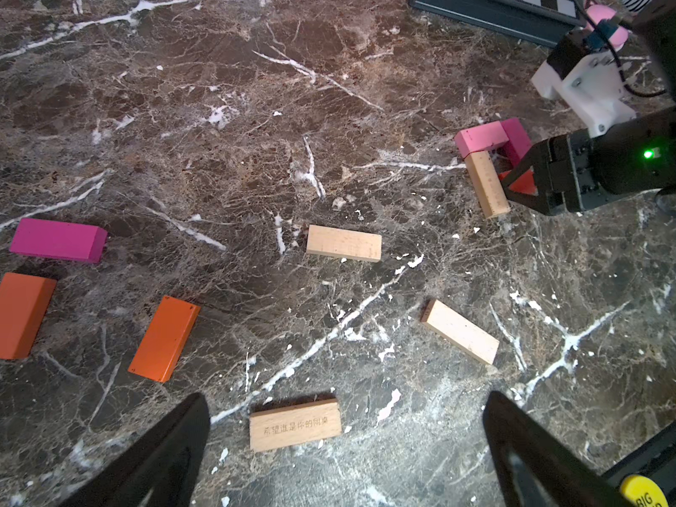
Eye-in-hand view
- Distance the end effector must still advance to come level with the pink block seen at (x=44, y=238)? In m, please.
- 0.155 metres
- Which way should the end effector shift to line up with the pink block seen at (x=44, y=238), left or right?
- left
